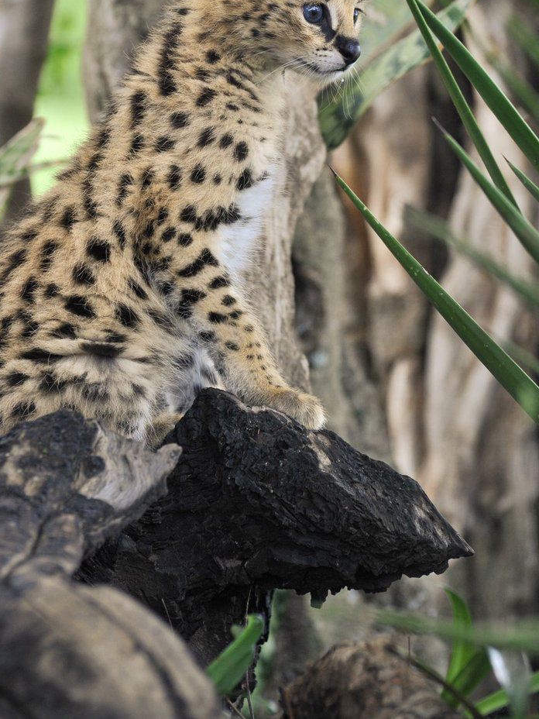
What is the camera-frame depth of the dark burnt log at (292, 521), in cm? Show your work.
Edges: (117, 548), (471, 548)
Real span parallel to the image plane ≈ 19.2 cm
Apparent span = 471 - 117 = 354 px
Focal length ≈ 9280 px
Distance from the camera = focal length × real span / apparent span = 9280 × 19.2 / 354 = 503.3 cm
